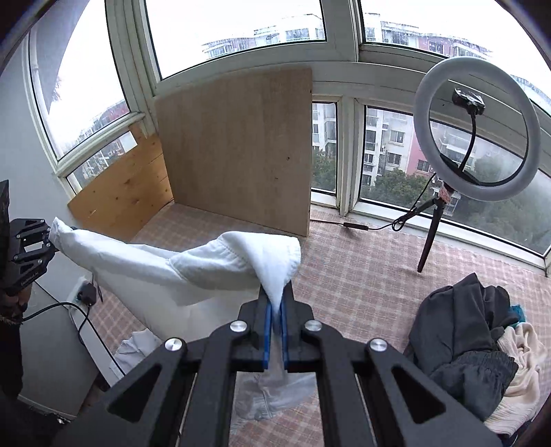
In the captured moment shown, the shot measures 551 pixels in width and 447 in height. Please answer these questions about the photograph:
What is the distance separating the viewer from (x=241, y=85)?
1.290ft

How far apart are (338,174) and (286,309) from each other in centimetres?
49.3

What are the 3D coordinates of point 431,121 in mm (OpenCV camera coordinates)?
(350, -243, 336)

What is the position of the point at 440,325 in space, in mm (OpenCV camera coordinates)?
(306, 179, 274)

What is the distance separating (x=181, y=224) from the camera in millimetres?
640

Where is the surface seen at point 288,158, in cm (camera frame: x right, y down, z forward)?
(2.7, -15.6, 44.9)

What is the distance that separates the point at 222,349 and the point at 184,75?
0.666 meters

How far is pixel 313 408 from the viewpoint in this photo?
252 mm

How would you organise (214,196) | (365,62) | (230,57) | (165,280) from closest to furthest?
(165,280) → (365,62) → (230,57) → (214,196)

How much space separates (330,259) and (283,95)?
0.377m

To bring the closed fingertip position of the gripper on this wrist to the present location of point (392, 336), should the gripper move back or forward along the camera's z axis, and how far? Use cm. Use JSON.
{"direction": "forward", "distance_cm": 19.0}

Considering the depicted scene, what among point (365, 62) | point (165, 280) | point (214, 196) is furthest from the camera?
point (214, 196)

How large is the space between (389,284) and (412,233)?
0.615 ft

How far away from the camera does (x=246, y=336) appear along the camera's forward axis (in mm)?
75

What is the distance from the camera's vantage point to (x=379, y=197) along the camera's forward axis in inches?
21.49

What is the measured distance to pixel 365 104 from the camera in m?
0.375

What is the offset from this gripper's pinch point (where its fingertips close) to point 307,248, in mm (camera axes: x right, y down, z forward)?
(74, 9, 383)

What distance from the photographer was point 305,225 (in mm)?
522

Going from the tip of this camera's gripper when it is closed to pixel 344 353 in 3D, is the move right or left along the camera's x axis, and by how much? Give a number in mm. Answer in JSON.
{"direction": "right", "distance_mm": 23}

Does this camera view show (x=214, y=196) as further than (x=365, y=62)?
Yes

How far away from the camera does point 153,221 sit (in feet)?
2.246

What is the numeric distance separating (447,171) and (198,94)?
1.944 ft

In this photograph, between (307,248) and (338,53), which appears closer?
(338,53)

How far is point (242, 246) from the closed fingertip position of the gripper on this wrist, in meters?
0.034

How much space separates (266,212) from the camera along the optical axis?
1.834ft

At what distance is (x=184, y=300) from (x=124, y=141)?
711mm
